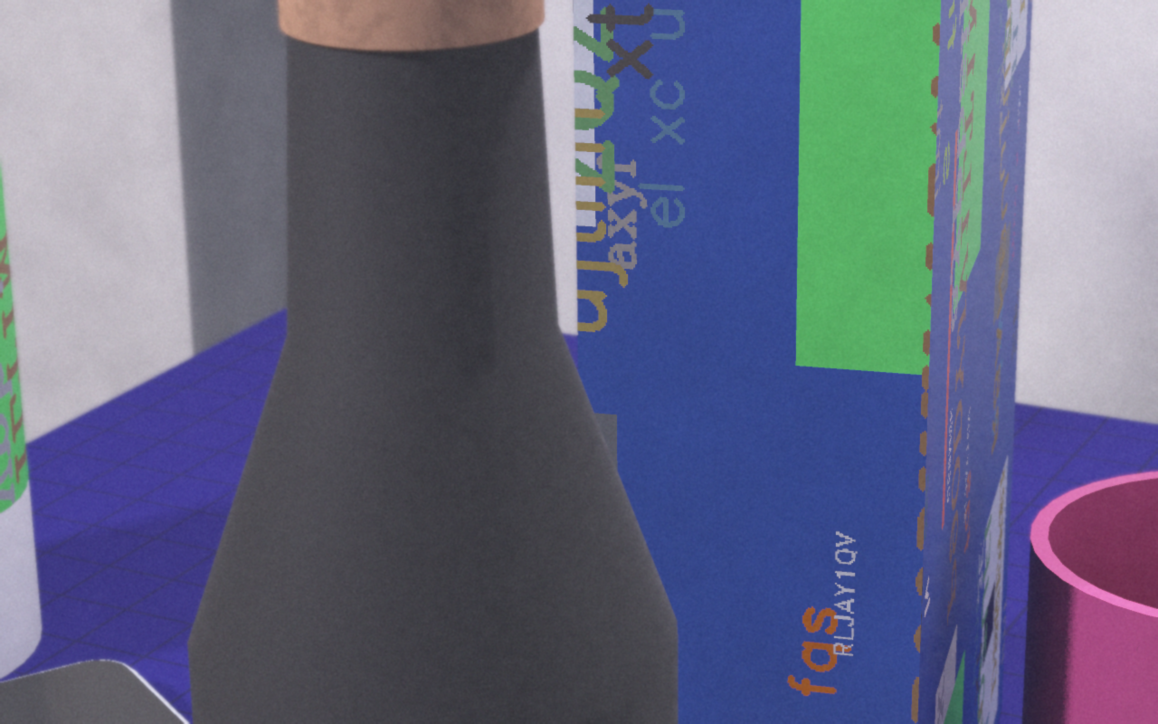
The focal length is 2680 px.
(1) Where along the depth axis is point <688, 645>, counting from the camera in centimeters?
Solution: 44.8 centimetres
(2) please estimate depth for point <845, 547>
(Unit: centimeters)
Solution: 43.5 centimetres
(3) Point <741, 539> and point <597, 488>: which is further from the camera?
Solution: point <741, 539>
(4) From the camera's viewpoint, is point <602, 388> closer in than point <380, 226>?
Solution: no
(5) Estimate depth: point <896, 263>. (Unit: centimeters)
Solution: 41.7 centimetres
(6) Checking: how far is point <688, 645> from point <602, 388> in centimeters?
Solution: 4.7 centimetres
